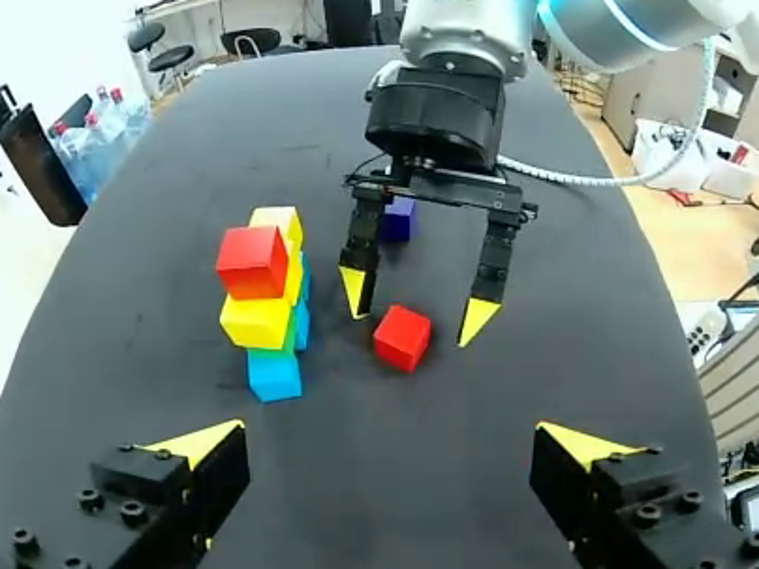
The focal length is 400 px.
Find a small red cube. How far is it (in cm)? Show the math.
Location: (401, 337)
Opposite edges: (380, 327), (425, 349)
Apparent size = sqrt((425 - 380)^2 + (349 - 327)^2) = 50 px
Actual size: about 3.4 cm
Depth = focal length * actual size / apparent size = 400 * 3.4 / 50 = 27.2 cm
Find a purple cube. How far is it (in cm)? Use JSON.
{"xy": [397, 228], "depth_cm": 34.6}
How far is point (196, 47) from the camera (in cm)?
268.4
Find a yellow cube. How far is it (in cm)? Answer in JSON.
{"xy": [254, 323], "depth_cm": 20.7}
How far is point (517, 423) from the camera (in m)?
0.252
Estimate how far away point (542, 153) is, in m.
0.437
